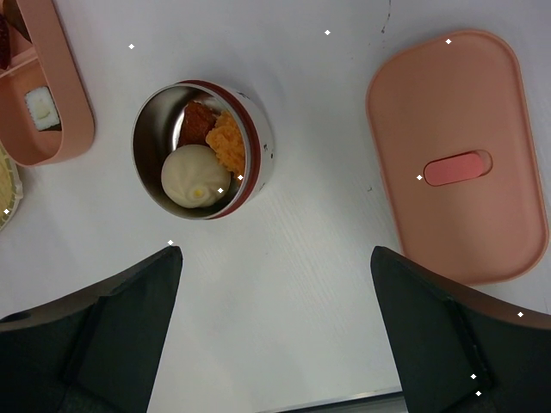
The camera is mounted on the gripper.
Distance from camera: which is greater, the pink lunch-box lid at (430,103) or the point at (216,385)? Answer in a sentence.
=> The farther one is the point at (216,385).
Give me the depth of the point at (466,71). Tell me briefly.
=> About 9.2 inches.
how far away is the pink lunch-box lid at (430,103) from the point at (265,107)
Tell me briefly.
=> approx 5.2 inches
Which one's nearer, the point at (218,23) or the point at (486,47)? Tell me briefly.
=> The point at (486,47), by the look of it.
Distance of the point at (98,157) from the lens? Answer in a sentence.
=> It's 14.7 inches away.
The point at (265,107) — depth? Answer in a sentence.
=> I'd say 11.6 inches.
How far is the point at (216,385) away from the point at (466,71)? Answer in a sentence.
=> I get 16.1 inches.
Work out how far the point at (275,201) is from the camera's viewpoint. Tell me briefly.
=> Maybe 12.4 inches.
